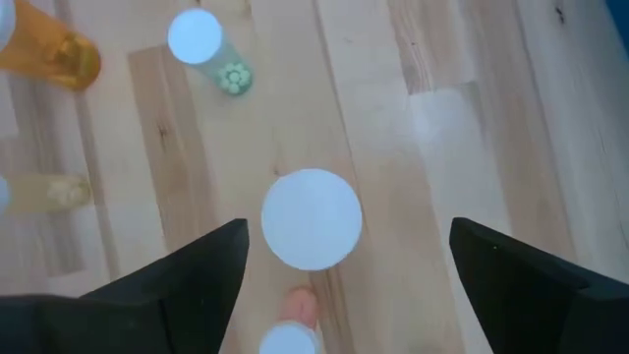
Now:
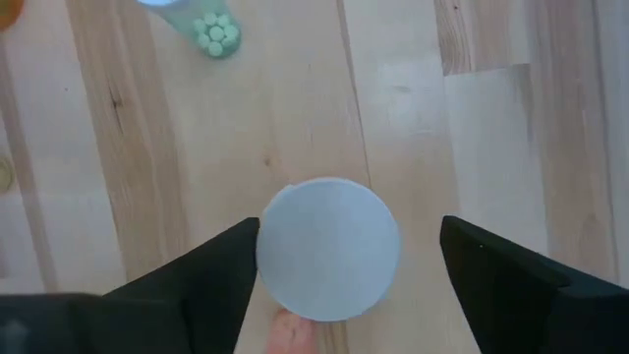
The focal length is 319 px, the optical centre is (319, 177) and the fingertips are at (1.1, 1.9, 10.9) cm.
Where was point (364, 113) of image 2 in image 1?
[348, 127]
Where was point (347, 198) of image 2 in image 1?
[322, 184]
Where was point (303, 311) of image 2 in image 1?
[298, 263]
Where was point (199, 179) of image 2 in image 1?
[223, 186]
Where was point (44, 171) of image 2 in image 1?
[111, 187]
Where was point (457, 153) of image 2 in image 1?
[425, 154]
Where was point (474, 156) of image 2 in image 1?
[439, 156]
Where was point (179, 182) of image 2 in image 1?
[209, 188]
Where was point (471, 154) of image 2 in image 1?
[436, 154]
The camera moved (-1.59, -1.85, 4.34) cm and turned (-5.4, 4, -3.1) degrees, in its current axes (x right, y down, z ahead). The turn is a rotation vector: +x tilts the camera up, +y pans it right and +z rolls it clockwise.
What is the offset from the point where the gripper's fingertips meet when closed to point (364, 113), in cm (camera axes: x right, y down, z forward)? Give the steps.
Same point in image 1: (348, 127)
Lens distortion: small
Corrected for the turn = (348, 127) rotated by (5.4, -4, 3.1) degrees = (330, 97)
Shift in x = 330 - 364 = -34 px
Pixels from centre = 330 - 319 = 11 px
Depth = (focal length * move right - pixels from centre * move ahead) / shift = (319 * (-1.59) - 11 * 4.34) / (-34) = (-507.21 - 47.74) / (-34) = -554.95 / (-34) = 16.3 cm
Right of the camera = (x - centre x) * depth / focal length = (364 - 319) * 16.3 / 319 = 2.3 cm
Down from the camera = (y - centre y) * depth / focal length = (113 - 177) * 16.3 / 319 = -3.3 cm
From the fingertips = (right, down, depth) - fingertips = (2.3, -3.3, 16.3) - (1.1, 1.9, 10.9) = (1.2, -5.2, 5.4) cm
Between the fingers? no
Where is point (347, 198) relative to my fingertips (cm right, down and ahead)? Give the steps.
Same point in image 1: (322, 184)
Lens distortion: small
Corrected for the turn = (322, 184) rotated by (5.4, -4, 3.1) degrees = (300, 153)
Shift in x = 300 - 347 = -47 px
Pixels from centre = 300 - 319 = -19 px
Depth = (focal length * move right - pixels from centre * move ahead) / shift = (319 * (-1.59) - (-19) * 4.34) / (-47) = (-507.21 - (-82.46)) / (-47) = -424.75 / (-47) = 9.0 cm
Right of the camera = (x - centre x) * depth / focal length = (347 - 319) * 9.0 / 319 = 0.8 cm
Down from the camera = (y - centre y) * depth / focal length = (198 - 177) * 9.0 / 319 = 0.6 cm
From the fingertips = (right, down, depth) - fingertips = (0.8, 0.6, 9.0) - (1.1, 1.9, 10.9) = (-0.3, -1.3, -1.9) cm
Between the fingers? no
